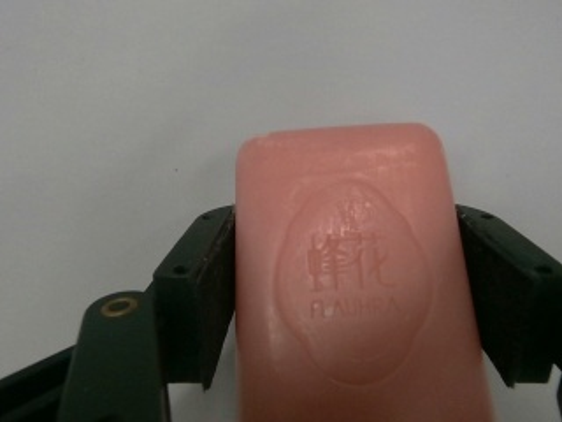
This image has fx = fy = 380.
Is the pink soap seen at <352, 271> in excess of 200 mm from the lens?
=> Nope
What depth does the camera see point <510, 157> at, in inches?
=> 4.5 in from the camera.
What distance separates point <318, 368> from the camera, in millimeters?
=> I'd say 73 mm.
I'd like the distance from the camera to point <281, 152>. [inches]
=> Close to 3.3 in.
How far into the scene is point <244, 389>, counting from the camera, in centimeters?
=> Roughly 7.5 cm.
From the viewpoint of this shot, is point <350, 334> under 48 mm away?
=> Nope
